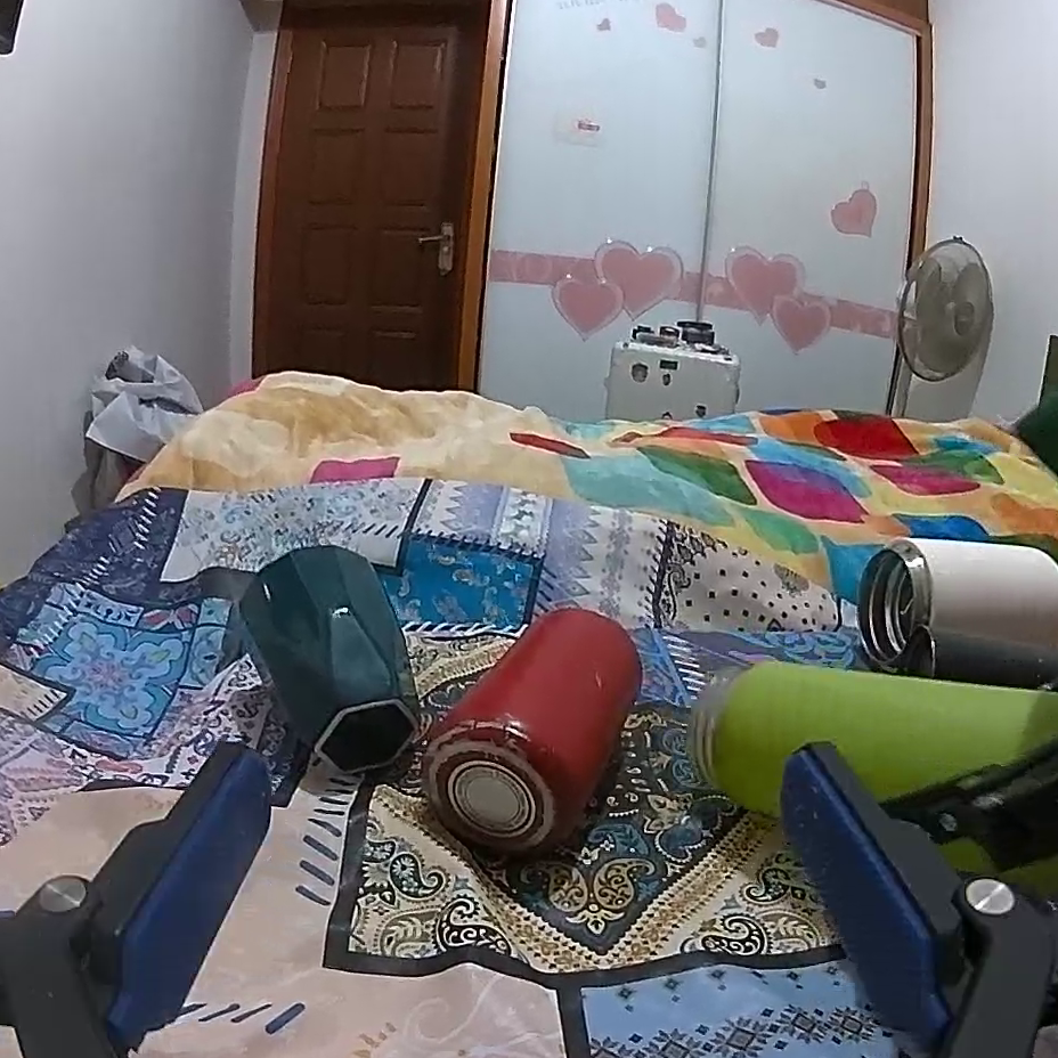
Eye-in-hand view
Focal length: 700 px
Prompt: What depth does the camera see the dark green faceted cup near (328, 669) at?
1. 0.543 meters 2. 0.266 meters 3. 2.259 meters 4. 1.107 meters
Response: 2.

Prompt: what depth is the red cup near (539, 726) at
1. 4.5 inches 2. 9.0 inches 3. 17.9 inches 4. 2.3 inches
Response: 2.

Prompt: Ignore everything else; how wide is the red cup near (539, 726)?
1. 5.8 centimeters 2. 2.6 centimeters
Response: 1.

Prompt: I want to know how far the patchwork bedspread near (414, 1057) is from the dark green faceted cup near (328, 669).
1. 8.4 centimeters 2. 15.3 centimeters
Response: 2.

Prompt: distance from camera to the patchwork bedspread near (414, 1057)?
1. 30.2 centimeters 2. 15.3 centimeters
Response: 2.

